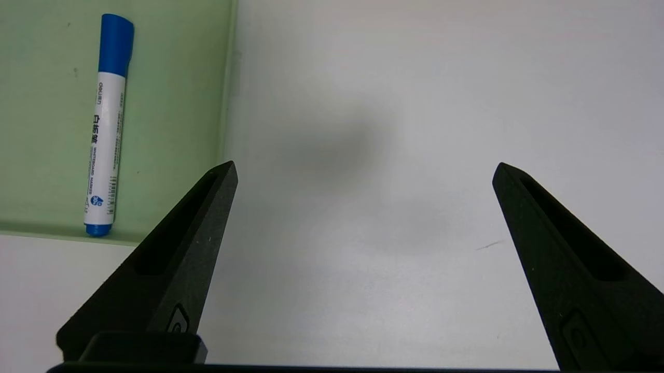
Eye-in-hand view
Input: Say how far the surface at x=274, y=238 is from the surface at x=165, y=89. Measure in centimeters. Round it. Don't use digits.
Output: thirteen centimetres
Input: Say how far the surface at x=368, y=237 is from the surface at x=442, y=315. Measure in centimeters. Round it. Don't use digits.
Output: eight centimetres
Input: Say how far the surface at x=31, y=230 is from the surface at x=209, y=191. Measure in centimeters. Round it. Don't use digits.
Output: twenty-one centimetres
Input: I want to know how far the surface at x=165, y=89 is from the camera. Measure in centimeters. Round it. Don't use digits.
Output: twenty-four centimetres
